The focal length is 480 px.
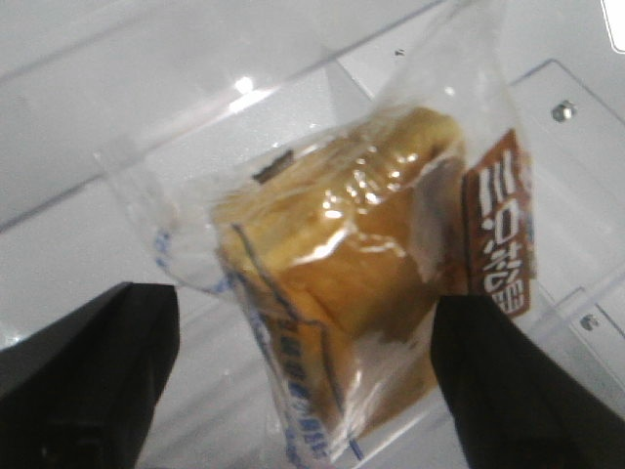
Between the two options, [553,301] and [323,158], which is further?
[553,301]

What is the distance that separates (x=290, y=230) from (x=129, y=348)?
0.037 meters

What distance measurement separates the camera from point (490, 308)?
0.102 meters

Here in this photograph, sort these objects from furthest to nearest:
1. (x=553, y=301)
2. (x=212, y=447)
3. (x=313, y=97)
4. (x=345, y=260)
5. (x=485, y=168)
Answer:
(x=313, y=97) → (x=553, y=301) → (x=212, y=447) → (x=485, y=168) → (x=345, y=260)

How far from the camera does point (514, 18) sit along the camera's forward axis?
38.2cm

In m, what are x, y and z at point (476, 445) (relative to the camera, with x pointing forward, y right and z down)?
(0.083, 0.028, 0.040)

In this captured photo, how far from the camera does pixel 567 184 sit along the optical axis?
0.319 meters

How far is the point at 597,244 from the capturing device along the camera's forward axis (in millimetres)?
300

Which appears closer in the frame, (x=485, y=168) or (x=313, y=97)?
(x=485, y=168)

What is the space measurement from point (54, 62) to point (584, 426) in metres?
0.385

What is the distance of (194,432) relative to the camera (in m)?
0.249

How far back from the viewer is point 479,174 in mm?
119

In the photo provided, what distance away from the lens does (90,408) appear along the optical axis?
0.235ft

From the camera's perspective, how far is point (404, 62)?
35.6 cm

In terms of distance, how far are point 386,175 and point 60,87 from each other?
31.5 cm

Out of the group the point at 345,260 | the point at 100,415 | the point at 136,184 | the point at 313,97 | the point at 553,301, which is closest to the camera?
the point at 100,415

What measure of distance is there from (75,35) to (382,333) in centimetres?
35.1

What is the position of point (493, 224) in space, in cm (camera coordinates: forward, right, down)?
(12.6, 4.7, 0.3)

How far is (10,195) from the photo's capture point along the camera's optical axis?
0.306 metres

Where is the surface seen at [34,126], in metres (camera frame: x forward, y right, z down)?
(0.329, -0.190, -0.059)

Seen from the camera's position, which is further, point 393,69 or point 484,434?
point 393,69

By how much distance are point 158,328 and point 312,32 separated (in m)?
0.309

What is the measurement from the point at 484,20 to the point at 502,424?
36.6 centimetres
